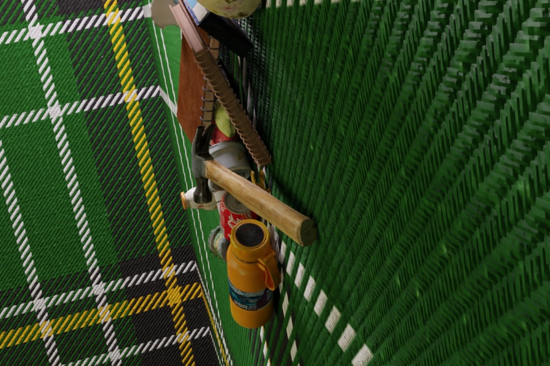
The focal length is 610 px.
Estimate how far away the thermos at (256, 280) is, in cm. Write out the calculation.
Edge pixels: (249, 219), (258, 327)
Actual span across the line of sight ≈ 17.7 cm
Apparent span = √((258 − 249)² + (327 − 219)²) = 108 px
Distance from the camera = focal length × actual span ÷ apparent span = 610 × 17.7 ÷ 108 = 100.0 cm
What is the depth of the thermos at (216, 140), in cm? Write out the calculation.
Edge pixels: (216, 103), (218, 202)
Actual span across the line of sight ≈ 18.8 cm
Apparent span = √((218 − 216)² + (202 − 103)²) = 99 px
Distance from the camera = focal length × actual span ÷ apparent span = 610 × 18.8 ÷ 99 = 115.8 cm
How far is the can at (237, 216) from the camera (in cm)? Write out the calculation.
Edge pixels: (224, 193), (228, 241)
Actual span across the line of sight ≈ 8.0 cm
Apparent span = √((228 − 224)² + (241 − 193)²) = 48 px
Distance from the camera = focal length × actual span ÷ apparent span = 610 × 8.0 ÷ 48 = 101.7 cm
